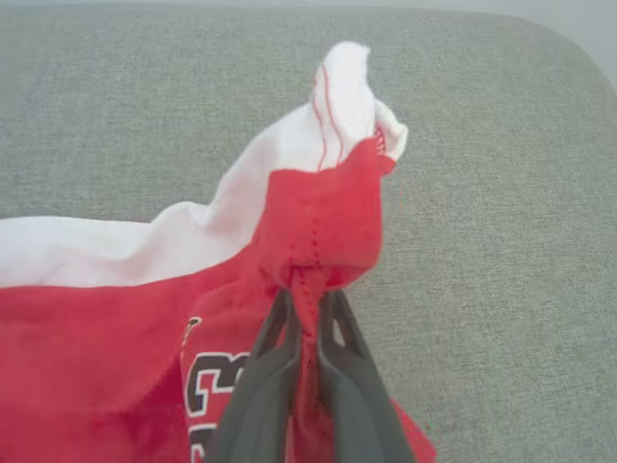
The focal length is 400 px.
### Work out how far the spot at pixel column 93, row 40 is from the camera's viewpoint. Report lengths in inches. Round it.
approx. 10 in

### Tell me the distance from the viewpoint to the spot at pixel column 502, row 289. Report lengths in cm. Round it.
approx. 20 cm

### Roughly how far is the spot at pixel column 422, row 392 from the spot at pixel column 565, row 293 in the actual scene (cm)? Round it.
approx. 10 cm

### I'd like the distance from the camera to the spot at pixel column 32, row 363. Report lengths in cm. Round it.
approx. 15 cm

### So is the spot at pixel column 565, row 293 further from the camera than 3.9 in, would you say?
yes

